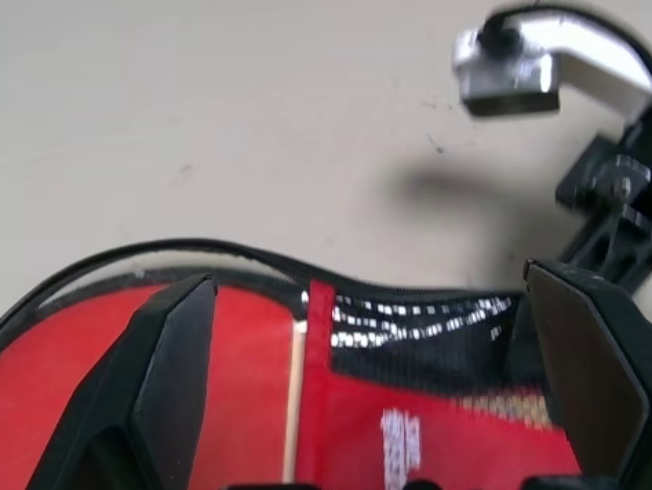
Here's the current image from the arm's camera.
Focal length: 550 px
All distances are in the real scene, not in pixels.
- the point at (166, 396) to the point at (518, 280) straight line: 22.9 cm
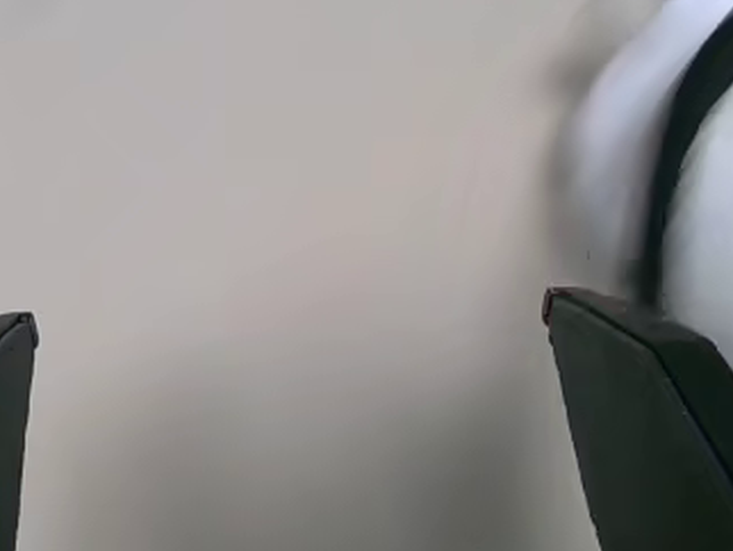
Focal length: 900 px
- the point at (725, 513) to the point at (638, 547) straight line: 1.9 cm
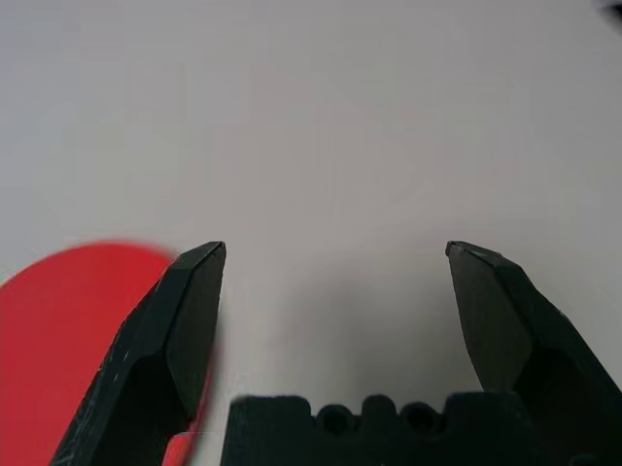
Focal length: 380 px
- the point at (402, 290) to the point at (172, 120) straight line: 19.9 cm
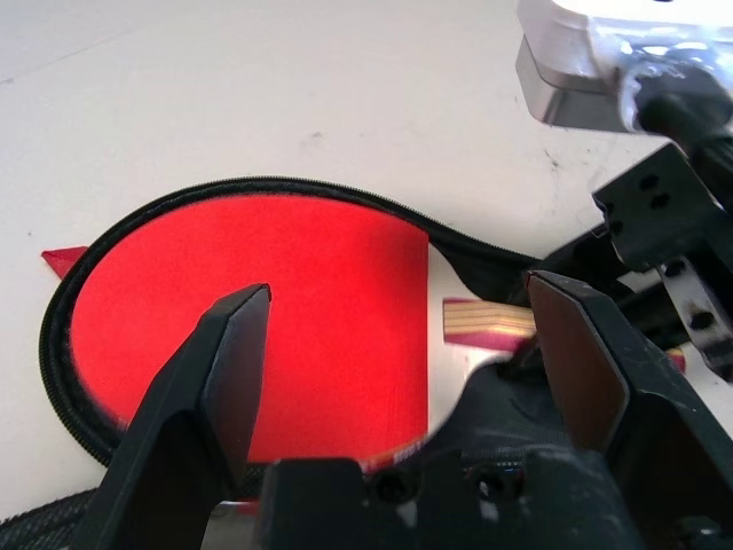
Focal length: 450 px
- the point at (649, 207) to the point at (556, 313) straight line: 7.6 cm
